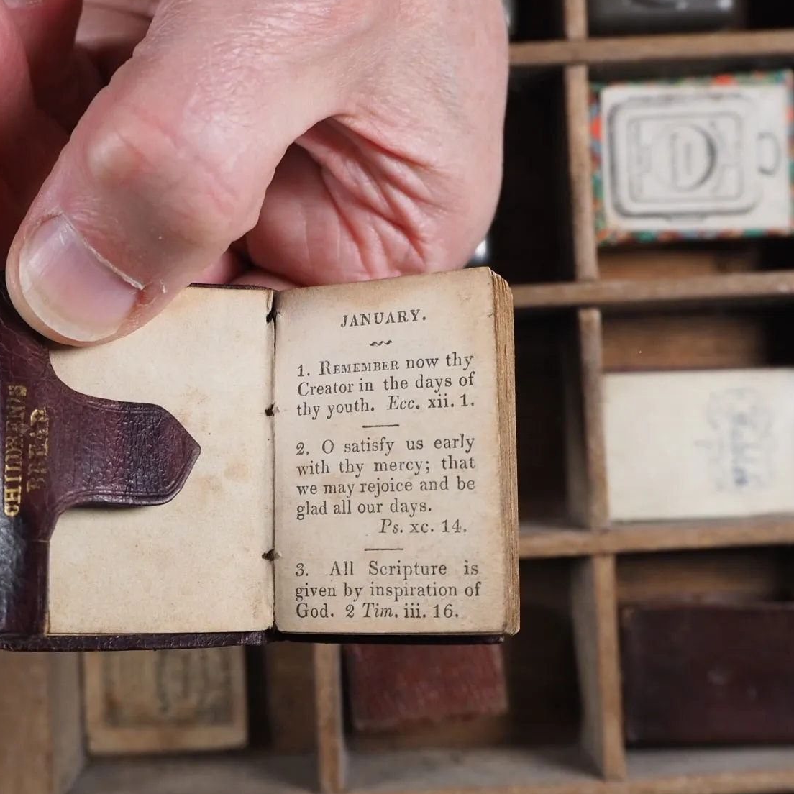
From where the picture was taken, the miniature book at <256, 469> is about 225 millimetres away.
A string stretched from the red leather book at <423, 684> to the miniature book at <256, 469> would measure 143 millimetres.
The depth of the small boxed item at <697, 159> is 344 millimetres.
